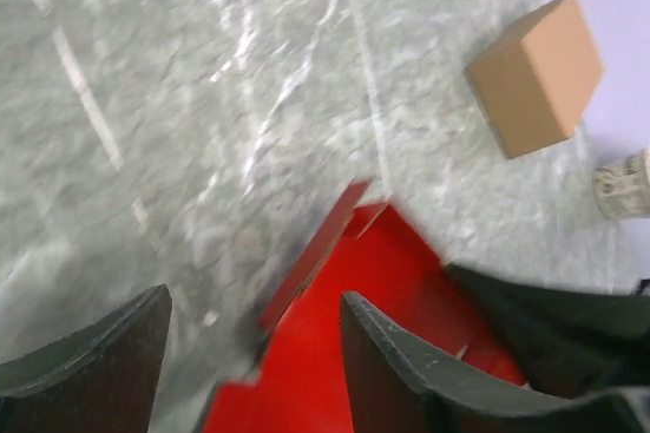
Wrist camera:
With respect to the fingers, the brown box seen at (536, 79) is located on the right.
